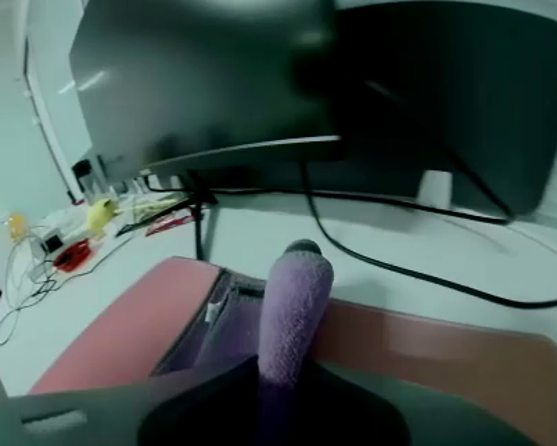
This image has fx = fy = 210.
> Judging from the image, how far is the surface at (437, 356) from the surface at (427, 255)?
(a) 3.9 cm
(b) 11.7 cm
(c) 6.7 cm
b
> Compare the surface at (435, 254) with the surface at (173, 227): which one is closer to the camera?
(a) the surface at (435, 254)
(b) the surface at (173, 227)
a
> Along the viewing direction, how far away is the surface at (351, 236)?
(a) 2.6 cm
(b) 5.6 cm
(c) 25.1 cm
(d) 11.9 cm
c
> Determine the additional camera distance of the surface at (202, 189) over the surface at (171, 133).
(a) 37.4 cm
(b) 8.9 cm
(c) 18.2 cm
c
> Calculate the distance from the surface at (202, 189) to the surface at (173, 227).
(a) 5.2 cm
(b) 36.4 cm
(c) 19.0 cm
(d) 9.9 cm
d
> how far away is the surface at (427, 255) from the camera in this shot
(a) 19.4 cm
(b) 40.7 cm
a
